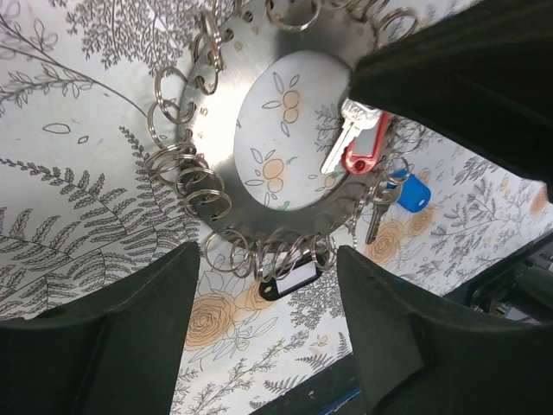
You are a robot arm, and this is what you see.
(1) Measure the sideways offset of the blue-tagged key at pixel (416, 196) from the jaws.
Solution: 10.7cm right
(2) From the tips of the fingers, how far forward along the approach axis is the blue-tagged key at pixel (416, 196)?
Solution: 8.4cm
